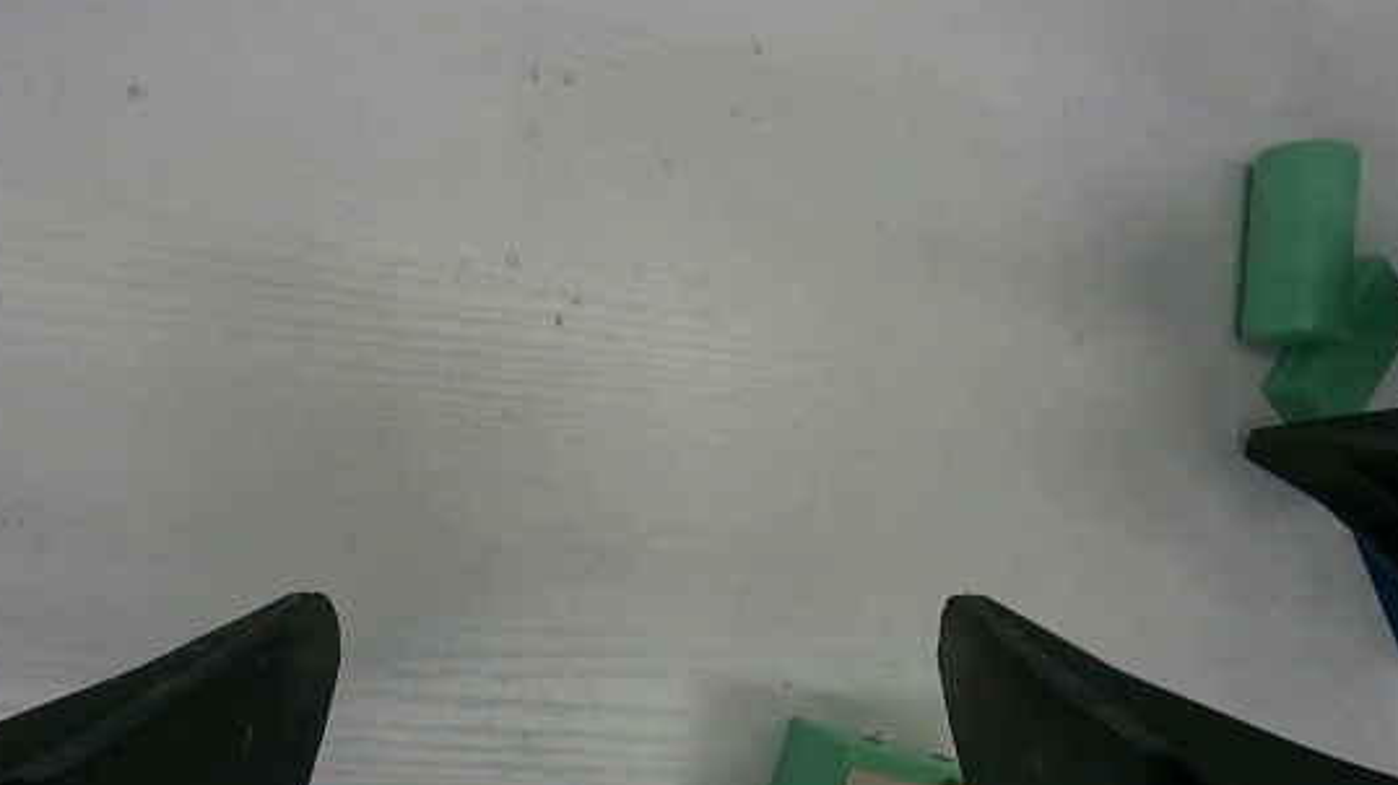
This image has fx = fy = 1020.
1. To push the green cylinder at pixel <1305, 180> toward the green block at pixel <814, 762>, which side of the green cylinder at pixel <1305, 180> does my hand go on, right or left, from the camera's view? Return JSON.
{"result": "right"}
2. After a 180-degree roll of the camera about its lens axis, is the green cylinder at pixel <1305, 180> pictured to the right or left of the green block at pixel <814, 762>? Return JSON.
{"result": "left"}
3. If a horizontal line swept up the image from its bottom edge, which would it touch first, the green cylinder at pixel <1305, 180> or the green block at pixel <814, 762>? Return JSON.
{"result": "the green block"}
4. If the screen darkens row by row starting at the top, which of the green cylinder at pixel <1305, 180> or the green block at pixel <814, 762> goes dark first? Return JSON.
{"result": "the green cylinder"}
